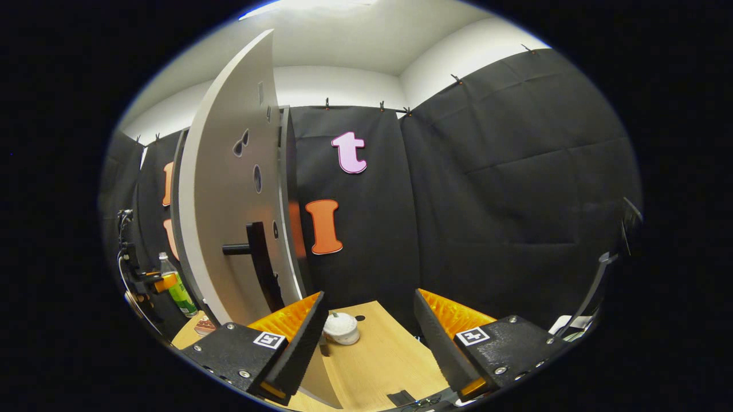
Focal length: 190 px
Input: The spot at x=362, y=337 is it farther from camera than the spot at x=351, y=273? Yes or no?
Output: no
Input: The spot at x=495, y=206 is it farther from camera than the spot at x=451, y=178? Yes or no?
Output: no
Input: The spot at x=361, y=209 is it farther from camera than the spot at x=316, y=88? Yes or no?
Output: no
